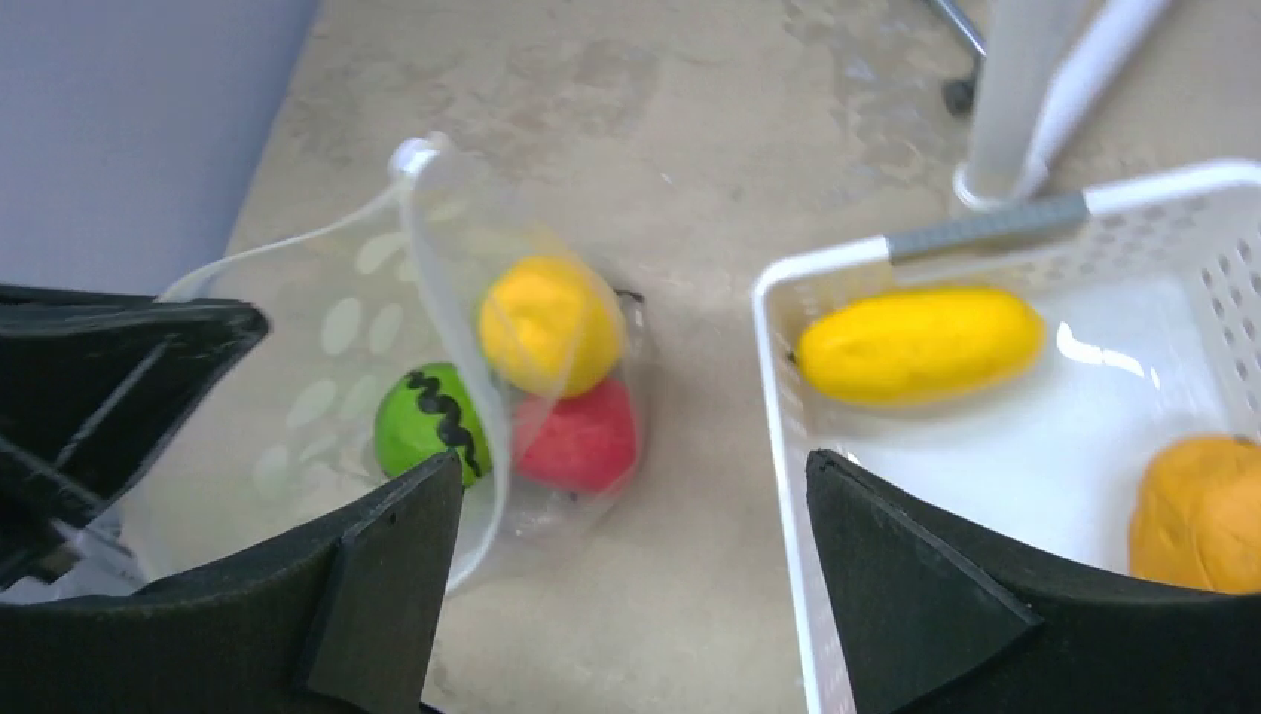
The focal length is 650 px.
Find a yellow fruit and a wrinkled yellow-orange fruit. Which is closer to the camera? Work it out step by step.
Yellow fruit: at (916, 345), depth: about 29.7 cm
Wrinkled yellow-orange fruit: at (1197, 513), depth: about 24.7 cm
Depths: 24.7 < 29.7
Closer: wrinkled yellow-orange fruit
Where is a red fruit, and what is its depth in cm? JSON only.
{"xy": [580, 454], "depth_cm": 34.0}
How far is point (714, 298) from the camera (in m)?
0.408
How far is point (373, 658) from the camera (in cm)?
10.1
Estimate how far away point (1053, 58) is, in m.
0.225
